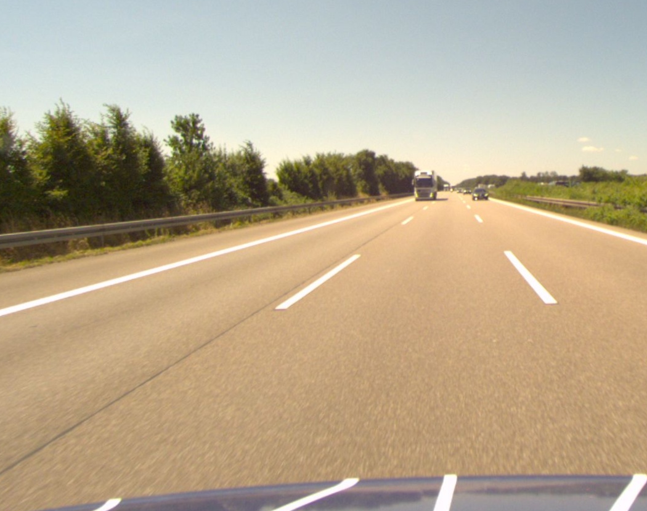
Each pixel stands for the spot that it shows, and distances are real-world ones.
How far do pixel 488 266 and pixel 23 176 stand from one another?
1502 centimetres

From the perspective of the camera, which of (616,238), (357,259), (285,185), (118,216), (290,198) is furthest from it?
(285,185)

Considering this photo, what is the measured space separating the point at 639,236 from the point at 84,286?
13965 mm

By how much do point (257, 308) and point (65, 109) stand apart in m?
16.2

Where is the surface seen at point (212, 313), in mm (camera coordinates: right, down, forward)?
(-1404, 772, 8492)

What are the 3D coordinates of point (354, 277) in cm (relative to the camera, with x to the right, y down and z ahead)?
(71, 40, 1087)

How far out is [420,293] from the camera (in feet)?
28.5

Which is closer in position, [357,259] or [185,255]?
[357,259]

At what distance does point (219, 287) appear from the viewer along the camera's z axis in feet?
35.0

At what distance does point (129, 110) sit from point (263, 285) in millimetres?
16261

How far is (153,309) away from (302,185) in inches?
1636

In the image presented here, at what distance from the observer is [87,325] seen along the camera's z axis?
332 inches

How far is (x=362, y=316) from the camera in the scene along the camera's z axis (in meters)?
7.59

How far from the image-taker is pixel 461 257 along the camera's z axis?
42.3 ft

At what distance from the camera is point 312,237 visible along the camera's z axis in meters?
20.7

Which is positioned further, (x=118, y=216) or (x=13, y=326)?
(x=118, y=216)

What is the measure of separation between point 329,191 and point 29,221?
43.5m

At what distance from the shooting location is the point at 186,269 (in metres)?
13.4

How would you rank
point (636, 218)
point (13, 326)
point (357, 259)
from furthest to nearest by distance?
point (636, 218) > point (357, 259) > point (13, 326)

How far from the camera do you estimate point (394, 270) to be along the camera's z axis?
11482 millimetres

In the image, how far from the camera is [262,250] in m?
16.9

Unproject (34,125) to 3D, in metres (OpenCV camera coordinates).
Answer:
(-9.38, -4.56, 21.45)

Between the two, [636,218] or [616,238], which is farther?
[636,218]
